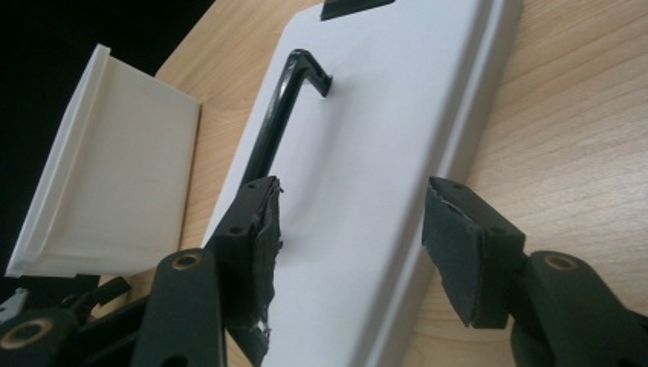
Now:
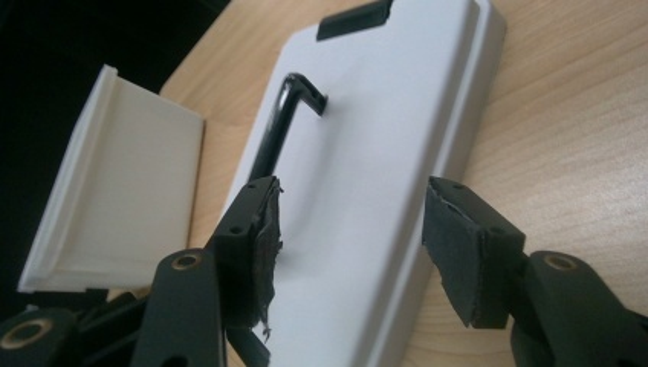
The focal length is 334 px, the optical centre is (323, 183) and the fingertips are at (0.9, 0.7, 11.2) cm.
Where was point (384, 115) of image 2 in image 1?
[392, 95]
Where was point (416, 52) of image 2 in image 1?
[427, 30]
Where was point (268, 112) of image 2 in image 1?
[268, 98]
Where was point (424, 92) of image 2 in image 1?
[435, 71]
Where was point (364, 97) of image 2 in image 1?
[371, 77]
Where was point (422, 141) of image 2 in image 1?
[433, 122]
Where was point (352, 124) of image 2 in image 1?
[358, 106]
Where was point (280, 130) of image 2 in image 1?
[280, 117]
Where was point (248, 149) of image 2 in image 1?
[246, 134]
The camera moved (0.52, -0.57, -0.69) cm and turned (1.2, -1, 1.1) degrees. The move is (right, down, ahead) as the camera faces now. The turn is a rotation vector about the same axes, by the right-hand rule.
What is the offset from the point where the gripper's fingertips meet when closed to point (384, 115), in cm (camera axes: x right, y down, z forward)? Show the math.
Same point in image 1: (392, 95)
Lens distortion: small
Without the rotation = (392, 95) rotated by (-1.2, 1, -1.1) degrees = (396, 101)
Disparity in y = 101 - 115 = -14 px
Pixels from centre = 101 - 183 = -82 px
Depth = (focal length * move down - pixels from centre * move ahead) / disparity = (334 * (-0.57) - (-82) * (-0.69)) / (-14) = (-190.38 - 56.58) / (-14) = -246.96 / (-14) = 17.6 cm
Right of the camera = (x - centre x) * depth / focal length = (384 - 323) * 17.6 / 334 = 3.2 cm
Down from the camera = (y - centre y) * depth / focal length = (115 - 183) * 17.6 / 334 = -3.6 cm
From the fingertips = (right, down, depth) - fingertips = (3.2, -3.6, 17.6) - (0.9, 0.7, 11.2) = (2.3, -4.3, 6.4) cm
Between the fingers? no
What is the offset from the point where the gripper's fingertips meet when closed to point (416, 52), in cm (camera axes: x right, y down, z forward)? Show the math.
Same point in image 1: (427, 30)
Lens distortion: small, but the point shifts too little to triangulate reliably
Depth ~ 16.8 cm
Right of the camera = (x - centre x) * depth / focal length = (416 - 323) * 16.8 / 334 = 4.7 cm
Down from the camera = (y - centre y) * depth / focal length = (52 - 183) * 16.8 / 334 = -6.6 cm
From the fingertips = (right, down, depth) - fingertips = (4.7, -6.6, 16.8) - (0.9, 0.7, 11.2) = (3.8, -7.3, 5.6) cm
Between the fingers? no
